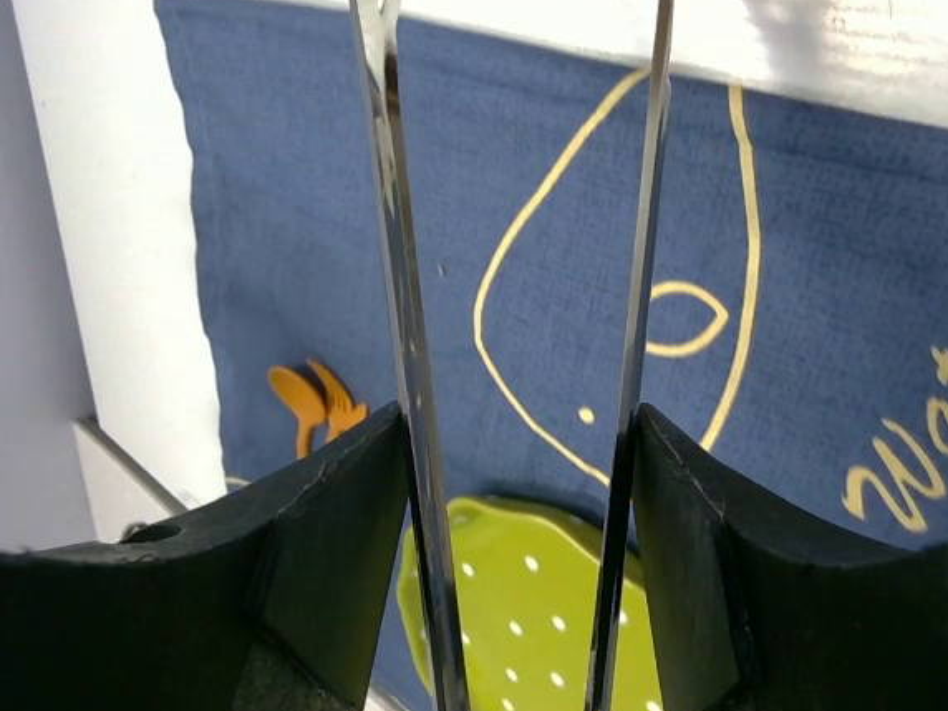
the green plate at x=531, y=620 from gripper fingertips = 21.1 centimetres
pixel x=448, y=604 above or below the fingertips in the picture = below
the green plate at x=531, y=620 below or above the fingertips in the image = below
